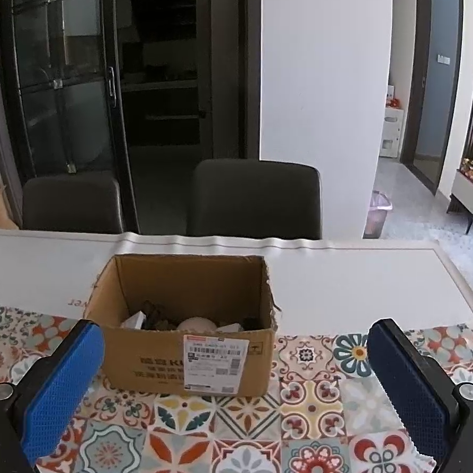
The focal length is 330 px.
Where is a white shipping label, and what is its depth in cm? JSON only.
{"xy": [215, 350], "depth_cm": 37.2}
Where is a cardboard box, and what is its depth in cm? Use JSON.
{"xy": [188, 363], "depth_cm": 38.7}
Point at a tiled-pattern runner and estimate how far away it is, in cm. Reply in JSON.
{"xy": [241, 448], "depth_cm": 36.9}
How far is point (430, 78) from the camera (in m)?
2.94
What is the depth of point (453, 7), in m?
2.26
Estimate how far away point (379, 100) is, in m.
1.37
